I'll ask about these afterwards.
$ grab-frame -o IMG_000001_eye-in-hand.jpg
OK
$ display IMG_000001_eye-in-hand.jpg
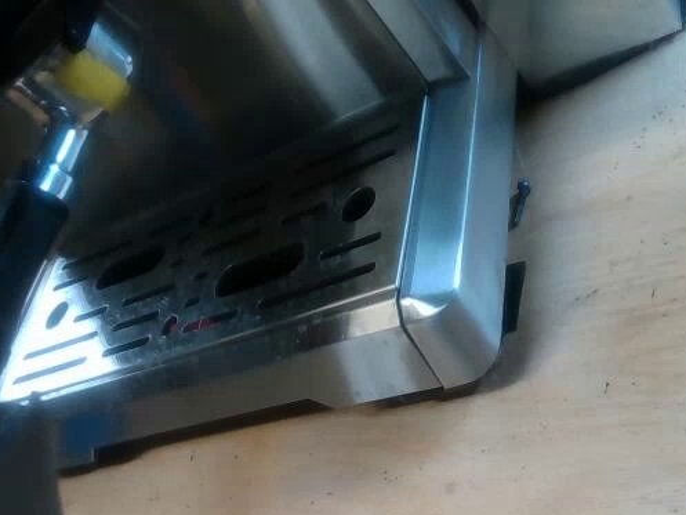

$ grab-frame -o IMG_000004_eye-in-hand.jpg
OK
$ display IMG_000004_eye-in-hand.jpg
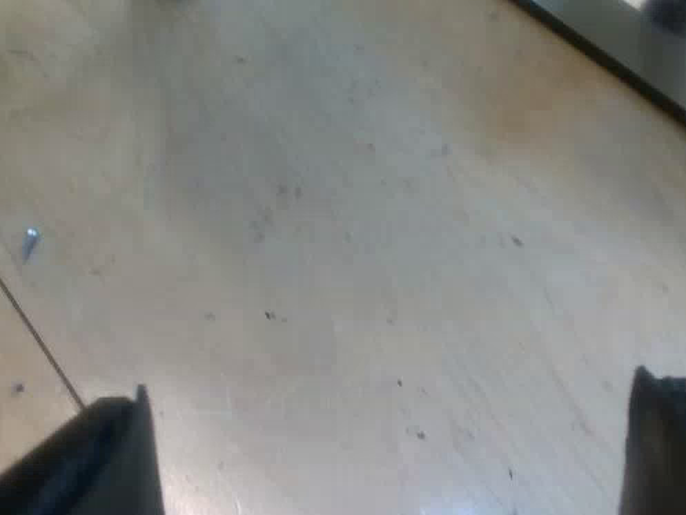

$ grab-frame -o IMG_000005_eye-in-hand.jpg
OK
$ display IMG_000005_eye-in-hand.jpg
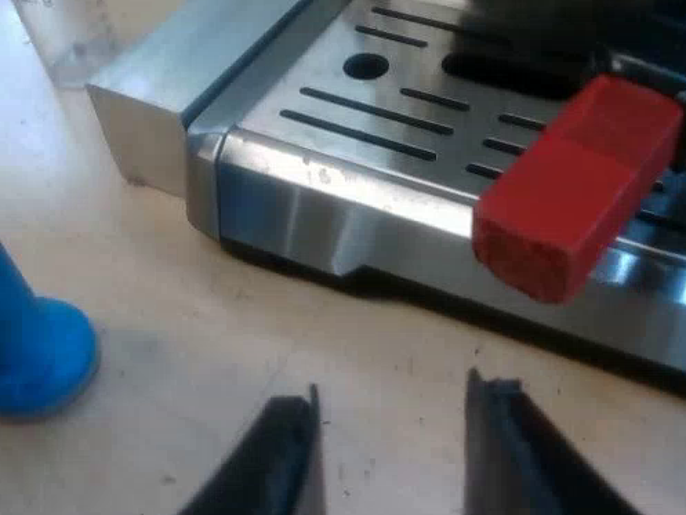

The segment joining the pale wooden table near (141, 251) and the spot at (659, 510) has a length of 23 cm.
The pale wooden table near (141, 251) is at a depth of 37 cm.
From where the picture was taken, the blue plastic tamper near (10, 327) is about 30 cm away.
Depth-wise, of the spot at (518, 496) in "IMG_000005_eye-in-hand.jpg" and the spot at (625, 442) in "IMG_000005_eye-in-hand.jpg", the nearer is the spot at (518, 496) in "IMG_000005_eye-in-hand.jpg".
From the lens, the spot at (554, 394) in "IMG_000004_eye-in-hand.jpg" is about 30 cm away.
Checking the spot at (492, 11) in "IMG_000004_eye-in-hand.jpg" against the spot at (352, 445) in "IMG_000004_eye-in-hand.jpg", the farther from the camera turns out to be the spot at (492, 11) in "IMG_000004_eye-in-hand.jpg".
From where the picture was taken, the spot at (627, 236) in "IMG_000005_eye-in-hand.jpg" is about 27 cm away.
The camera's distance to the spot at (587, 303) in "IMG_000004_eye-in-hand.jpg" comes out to 32 cm.
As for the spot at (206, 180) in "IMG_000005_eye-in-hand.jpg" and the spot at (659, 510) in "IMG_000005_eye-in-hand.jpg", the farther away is the spot at (206, 180) in "IMG_000005_eye-in-hand.jpg".
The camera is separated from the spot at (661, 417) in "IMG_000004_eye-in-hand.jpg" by 10 cm.
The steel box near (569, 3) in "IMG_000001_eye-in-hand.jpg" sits 38 cm from the camera.
